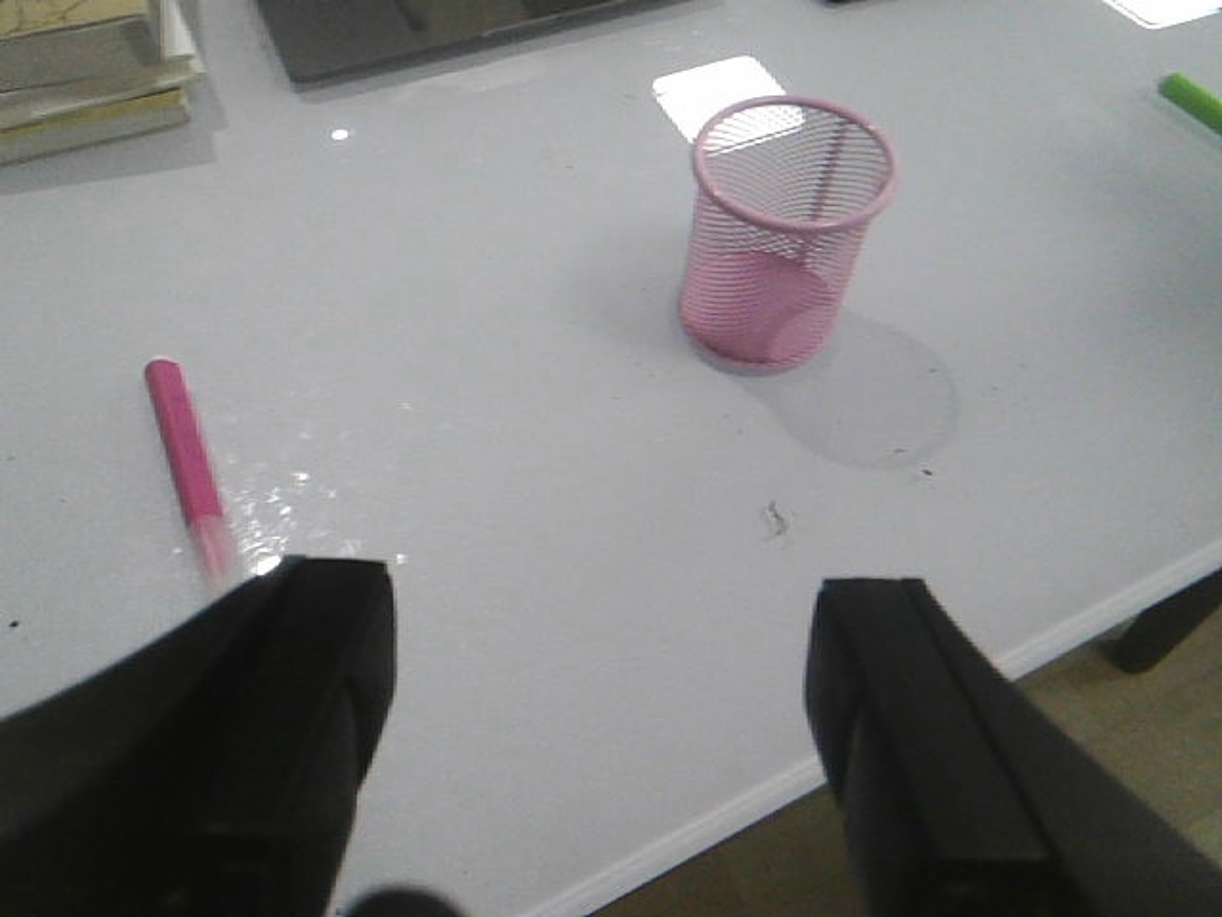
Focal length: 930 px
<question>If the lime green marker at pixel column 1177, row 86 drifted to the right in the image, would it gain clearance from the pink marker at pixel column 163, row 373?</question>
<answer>yes</answer>
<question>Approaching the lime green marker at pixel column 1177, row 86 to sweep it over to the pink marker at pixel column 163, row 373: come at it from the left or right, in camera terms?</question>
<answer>right</answer>
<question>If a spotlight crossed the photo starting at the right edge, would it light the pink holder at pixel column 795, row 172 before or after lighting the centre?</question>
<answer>before</answer>
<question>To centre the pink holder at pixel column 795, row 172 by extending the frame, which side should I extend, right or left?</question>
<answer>right</answer>
